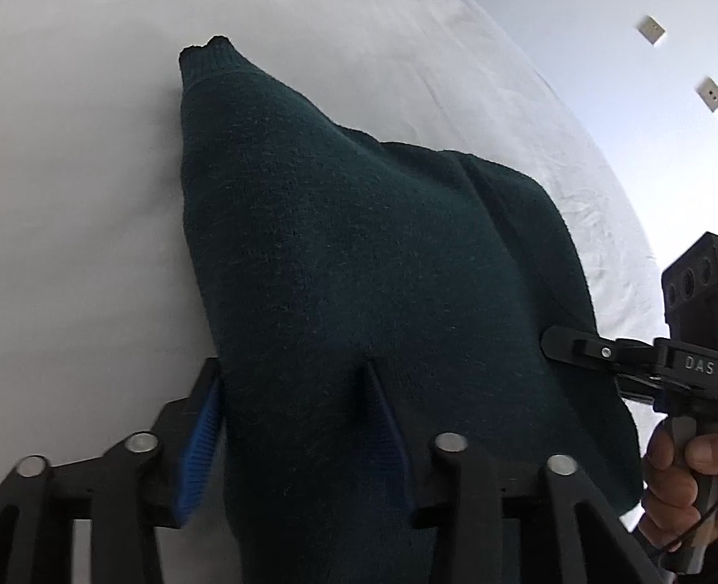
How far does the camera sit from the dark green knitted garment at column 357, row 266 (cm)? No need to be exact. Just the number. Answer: 13
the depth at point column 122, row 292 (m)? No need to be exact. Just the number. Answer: 0.14
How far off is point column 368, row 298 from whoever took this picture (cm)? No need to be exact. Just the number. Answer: 13
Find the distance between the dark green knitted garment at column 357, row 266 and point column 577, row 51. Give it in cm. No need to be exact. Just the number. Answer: 181
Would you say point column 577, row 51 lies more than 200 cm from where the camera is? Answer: no
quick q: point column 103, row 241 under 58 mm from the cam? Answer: no
